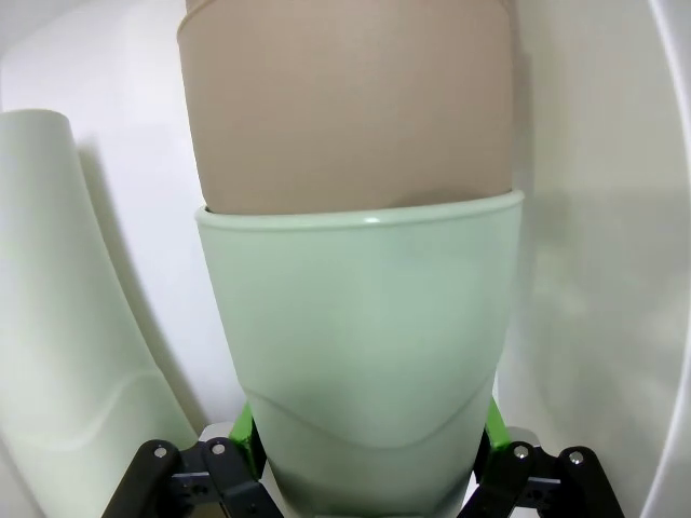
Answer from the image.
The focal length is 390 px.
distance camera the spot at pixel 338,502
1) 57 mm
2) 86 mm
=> 2)
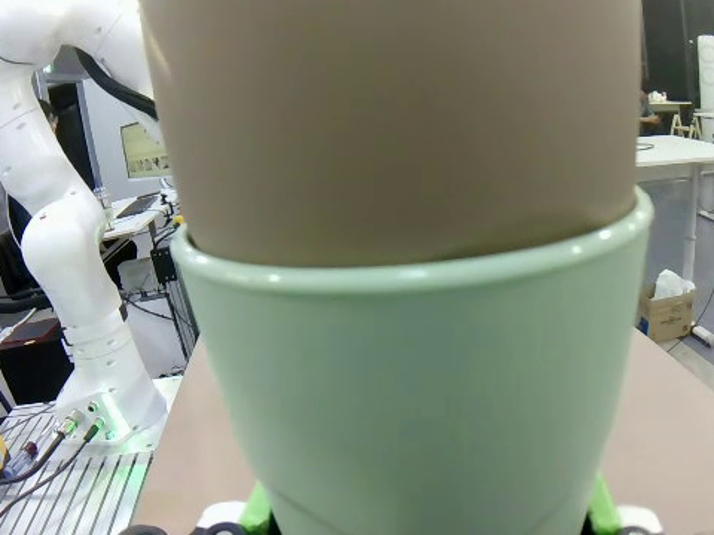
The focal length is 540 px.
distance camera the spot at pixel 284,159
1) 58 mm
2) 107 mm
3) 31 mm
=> 1)
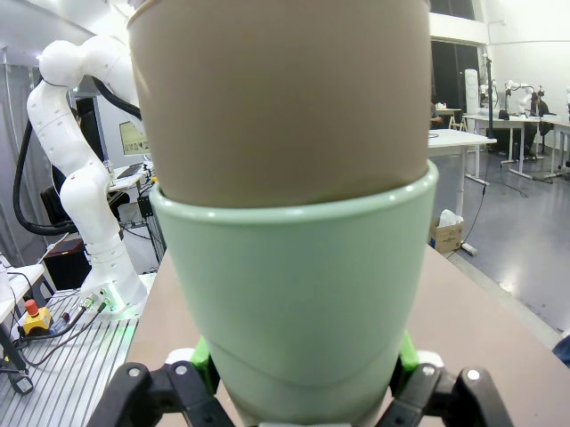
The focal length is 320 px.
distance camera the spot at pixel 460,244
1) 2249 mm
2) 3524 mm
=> 1)
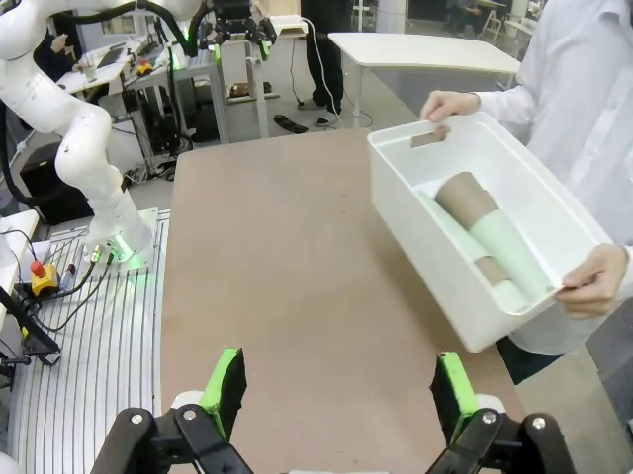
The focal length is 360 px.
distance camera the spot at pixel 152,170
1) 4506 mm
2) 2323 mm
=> 2)
